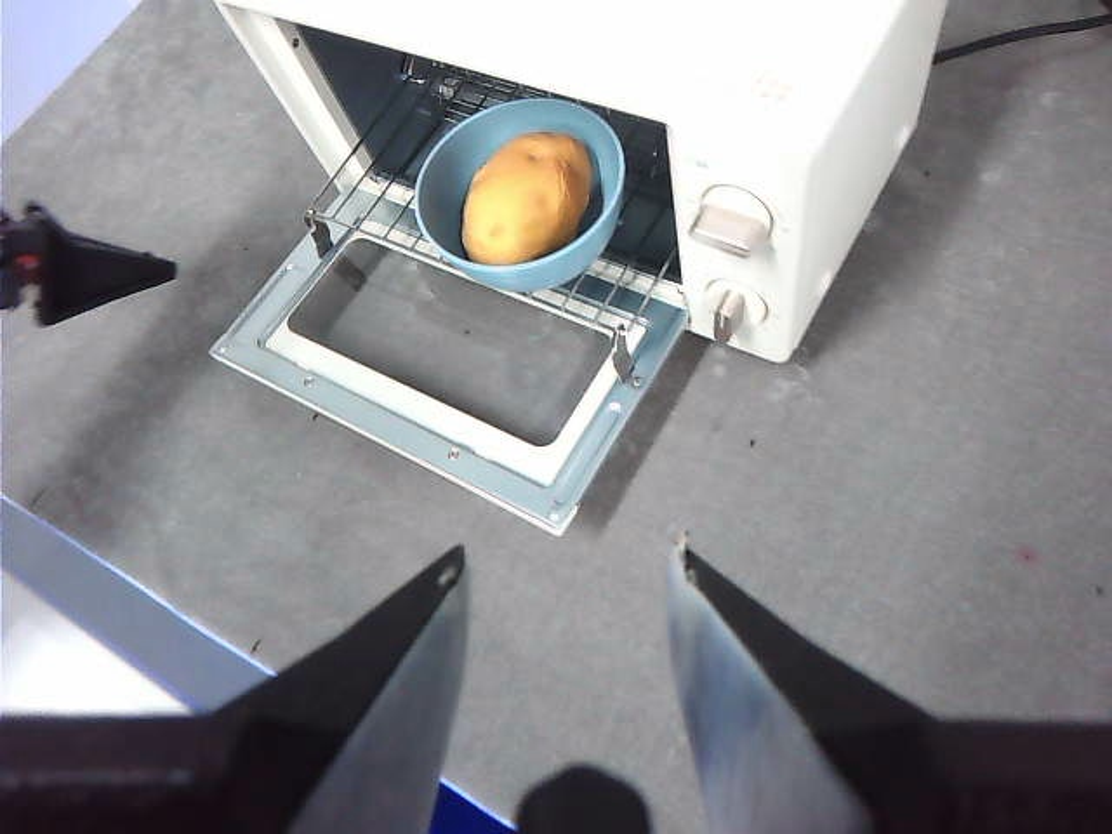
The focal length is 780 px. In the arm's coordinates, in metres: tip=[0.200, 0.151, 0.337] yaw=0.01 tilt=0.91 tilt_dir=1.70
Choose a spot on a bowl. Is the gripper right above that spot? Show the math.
Bowl: pixel (456, 165)
Going straight down, the gripper lands at: (654, 779)
Gap right in the image ≈ -0.092 m
Gap up in the image ≈ 0.299 m
Image right, in the arm's axes = (cos(yaw), sin(yaw)) = (cos(0.01), sin(0.01)) = (1.000, 0.010)
Image up, in the arm's axes = (-sin(yaw), cos(yaw)) = (-0.010, 1.000)
Move = gap right · image right + gap up · image up = -0.092 · (1.000, 0.010) + 0.299 · (-0.010, 1.000) = (-0.095, 0.298) m
Goal = tip + move = (0.200, 0.151) + (-0.095, 0.298) = (0.105, 0.449) m
Length of the move = √((-0.095)² + 0.298²) = 0.313 m
Lined up (within 0.02 m)? 0.313 ≥ 0.02, so no
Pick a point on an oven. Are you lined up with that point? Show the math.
Oven: pixel (765, 72)
Going straight down, the gripper lands at: (654, 779)
Gap right in the image ≈ 0.069 m
Gap up in the image ≈ 0.257 m
Image right, in the arm's axes = (cos(yaw), sin(yaw)) = (cos(0.01), sin(0.01)) = (1.000, 0.010)
Image up, in the arm's axes = (-sin(yaw), cos(yaw)) = (-0.010, 1.000)
Move = gap right · image right + gap up · image up = 0.069 · (1.000, 0.010) + 0.257 · (-0.010, 1.000) = (0.066, 0.258) m
Goal = tip + move = (0.200, 0.151) + (0.066, 0.258) = (0.266, 0.409) m
Length of the move = √(0.066² + 0.258²) = 0.266 m
Lined up (within 0.02 m)? 0.266 ≥ 0.02, so no
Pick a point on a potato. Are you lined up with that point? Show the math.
Potato: pixel (525, 195)
Going straight down, the gripper lands at: (654, 779)
Gap right in the image ≈ -0.046 m
Gap up in the image ≈ 0.252 m
Image right, in the arm's axes = (cos(yaw), sin(yaw)) = (cos(0.01), sin(0.01)) = (1.000, 0.010)
Image up, in the arm's axes = (-sin(yaw), cos(yaw)) = (-0.010, 1.000)
Move = gap right · image right + gap up · image up = -0.046 · (1.000, 0.010) + 0.252 · (-0.010, 1.000) = (-0.049, 0.252) m
Goal = tip + move = (0.200, 0.151) + (-0.049, 0.252) = (0.151, 0.403) m
Length of the move = √((-0.049)² + 0.252²) = 0.257 m
Lined up (within 0.02 m)? 0.257 ≥ 0.02, so no
